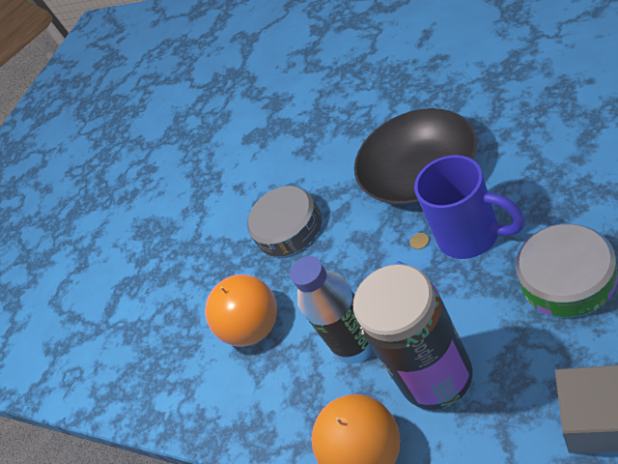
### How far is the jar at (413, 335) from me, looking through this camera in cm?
Roughly 53 centimeters

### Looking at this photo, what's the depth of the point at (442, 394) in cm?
Roughly 60 centimeters

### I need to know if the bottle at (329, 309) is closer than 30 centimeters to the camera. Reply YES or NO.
NO

